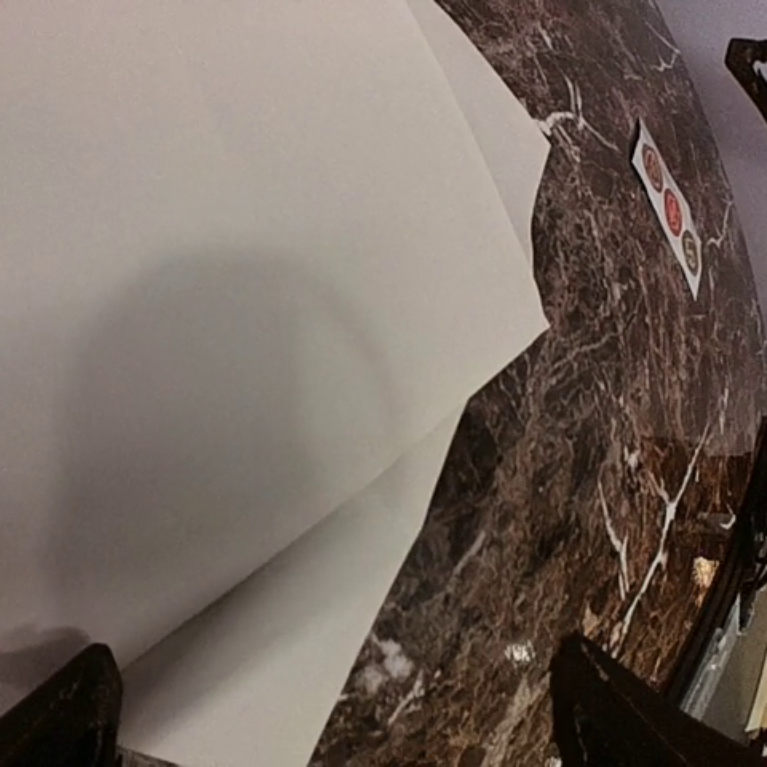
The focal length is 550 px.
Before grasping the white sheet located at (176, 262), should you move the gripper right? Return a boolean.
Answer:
False
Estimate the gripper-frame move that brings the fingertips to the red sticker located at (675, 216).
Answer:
Right by 22.9 centimeters, up by 6.7 centimeters, forward by 26.1 centimeters
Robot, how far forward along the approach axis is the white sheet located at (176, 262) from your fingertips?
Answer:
5.0 centimeters
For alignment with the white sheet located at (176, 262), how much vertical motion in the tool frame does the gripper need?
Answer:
Up by 6.5 centimeters
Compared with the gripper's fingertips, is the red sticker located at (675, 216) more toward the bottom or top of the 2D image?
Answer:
Top
